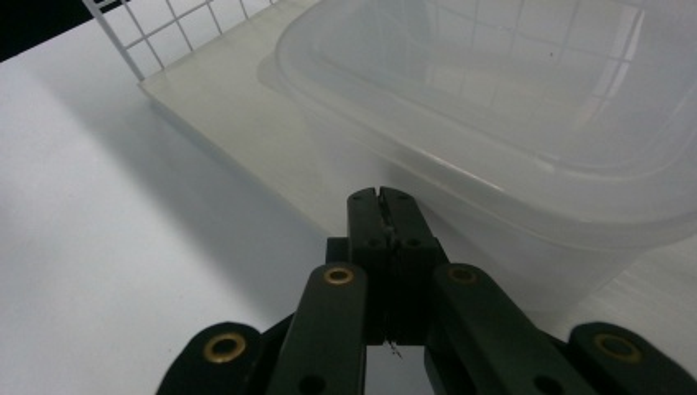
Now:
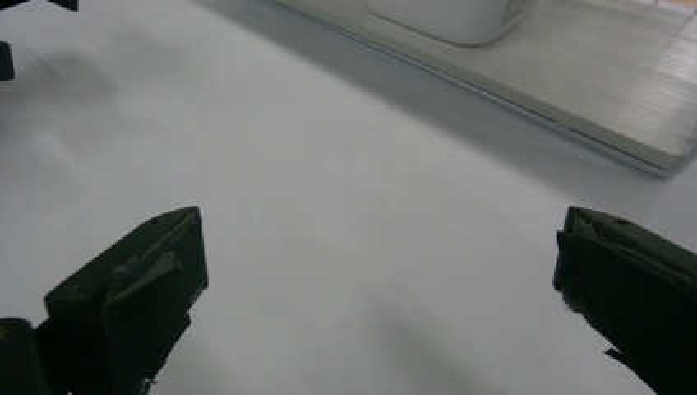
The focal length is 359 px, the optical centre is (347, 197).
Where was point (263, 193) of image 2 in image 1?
out of view
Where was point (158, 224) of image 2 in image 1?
on the gripper
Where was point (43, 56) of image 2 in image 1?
out of view
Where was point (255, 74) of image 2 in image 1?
[127, 309]
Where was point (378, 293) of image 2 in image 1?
out of view
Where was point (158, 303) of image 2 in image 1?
on the gripper
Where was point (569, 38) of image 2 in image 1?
out of view
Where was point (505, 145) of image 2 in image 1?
out of view
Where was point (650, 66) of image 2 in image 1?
out of view
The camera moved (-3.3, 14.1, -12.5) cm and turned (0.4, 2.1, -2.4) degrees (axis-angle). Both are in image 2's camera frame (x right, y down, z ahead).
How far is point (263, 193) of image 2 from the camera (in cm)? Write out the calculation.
Match in image 1: out of view, so can't triangulate
Estimated depth ≈ 20.7 cm
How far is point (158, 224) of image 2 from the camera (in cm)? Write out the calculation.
Match in image 1: it moves with the camera, so can't triangulate
Estimated depth ≈ 7.8 cm
